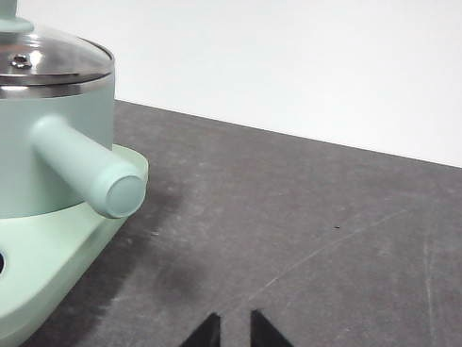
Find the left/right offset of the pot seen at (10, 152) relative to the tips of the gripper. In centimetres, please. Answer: Roughly 13.6 centimetres to the left for the pot seen at (10, 152).
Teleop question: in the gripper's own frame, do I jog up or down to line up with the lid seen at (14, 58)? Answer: For pointing at the lid seen at (14, 58), the required vertical shift in gripper coordinates is up.
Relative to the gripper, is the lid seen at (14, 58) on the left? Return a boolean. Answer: True
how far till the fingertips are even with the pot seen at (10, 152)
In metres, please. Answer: 0.154 metres ahead.
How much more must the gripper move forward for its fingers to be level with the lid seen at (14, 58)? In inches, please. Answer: Roughly 6.6 inches.
